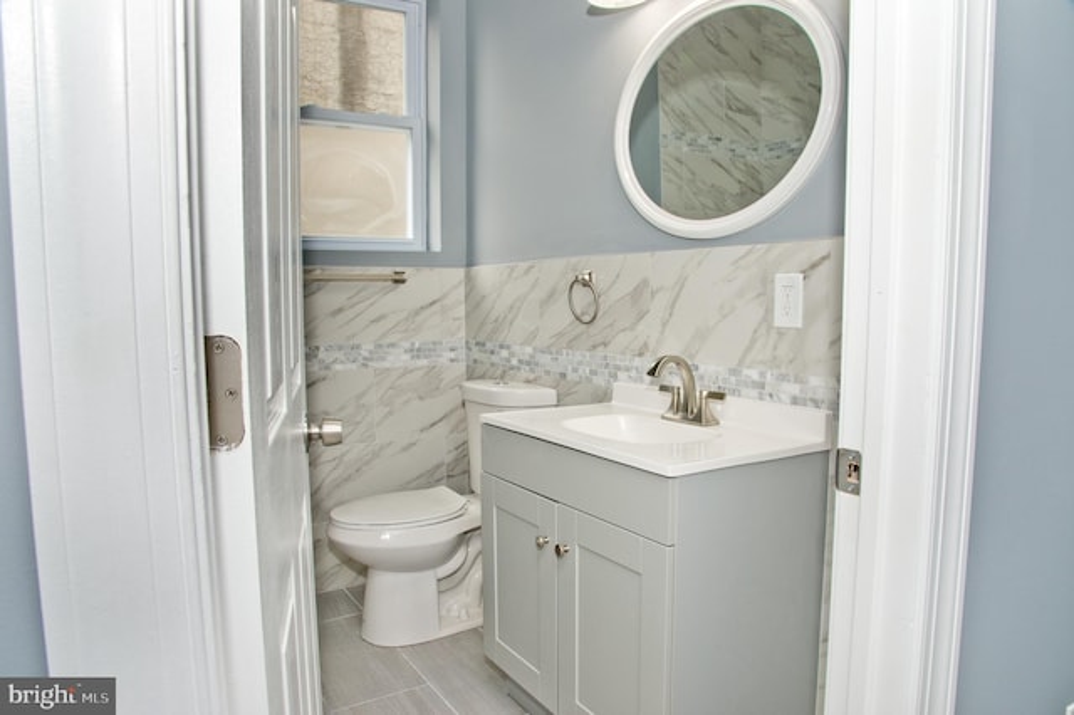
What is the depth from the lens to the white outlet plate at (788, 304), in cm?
172.6
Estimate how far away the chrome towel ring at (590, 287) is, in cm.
242.4
